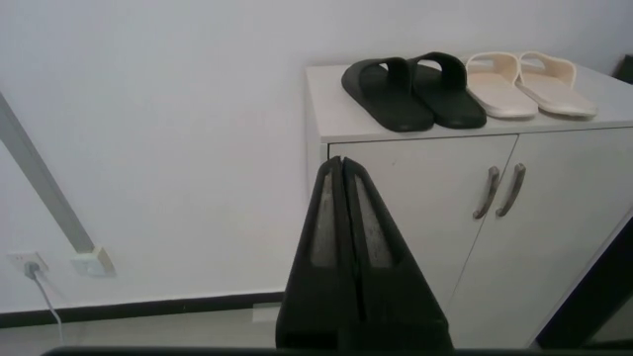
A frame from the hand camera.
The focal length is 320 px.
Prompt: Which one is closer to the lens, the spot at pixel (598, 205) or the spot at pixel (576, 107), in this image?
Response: spot at pixel (576, 107)

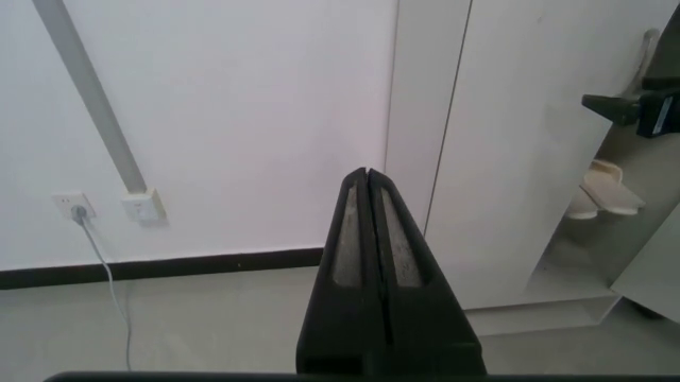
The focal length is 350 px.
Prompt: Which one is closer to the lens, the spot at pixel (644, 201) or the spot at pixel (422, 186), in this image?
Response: spot at pixel (422, 186)

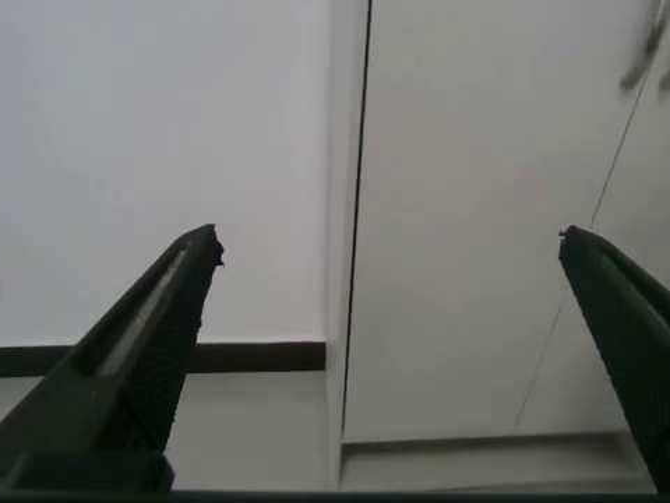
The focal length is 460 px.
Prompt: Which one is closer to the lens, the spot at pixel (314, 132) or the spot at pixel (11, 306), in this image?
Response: spot at pixel (314, 132)

